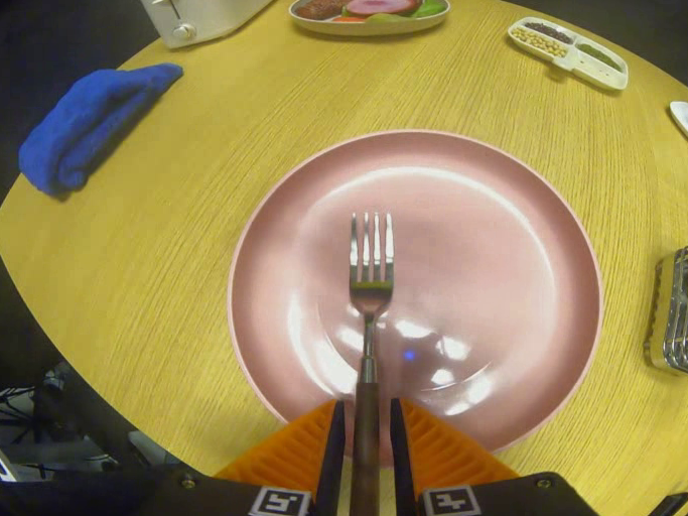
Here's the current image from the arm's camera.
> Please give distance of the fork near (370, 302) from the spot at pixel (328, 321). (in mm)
Roughly 26mm in a straight line.
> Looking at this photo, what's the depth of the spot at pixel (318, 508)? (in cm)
That's 6.4cm.
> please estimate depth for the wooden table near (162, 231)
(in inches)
Roughly 8.6in.
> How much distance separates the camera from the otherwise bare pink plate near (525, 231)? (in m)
Somewhere near 0.181m.
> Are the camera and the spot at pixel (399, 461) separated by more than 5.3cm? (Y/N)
Y.
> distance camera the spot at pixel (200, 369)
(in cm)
18.0cm from the camera.
